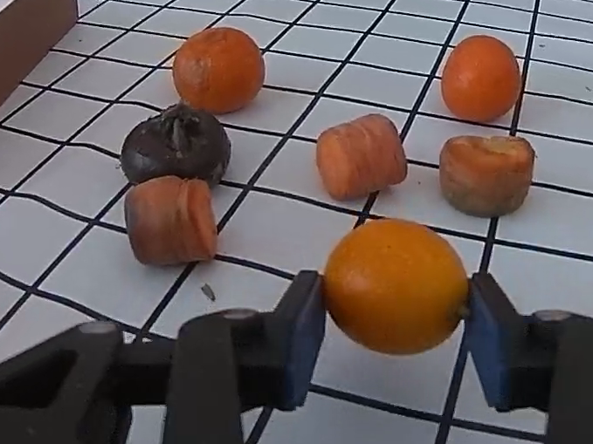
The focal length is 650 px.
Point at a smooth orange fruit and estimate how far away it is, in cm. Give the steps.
Pixel: (481, 78)
Endpoints: (466, 120), (498, 39)
Size in the image = sqrt((498 - 466)^2 + (120 - 39)^2) = 87 px
Actual size ≈ 3.9 cm
Distance from the camera = focal length * actual size / size in the image = 650 * 3.9 / 87 = 29.1 cm
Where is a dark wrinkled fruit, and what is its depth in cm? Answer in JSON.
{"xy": [185, 141], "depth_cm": 23.3}
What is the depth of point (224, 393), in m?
0.07
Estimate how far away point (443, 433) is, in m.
0.16
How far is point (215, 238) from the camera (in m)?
0.21
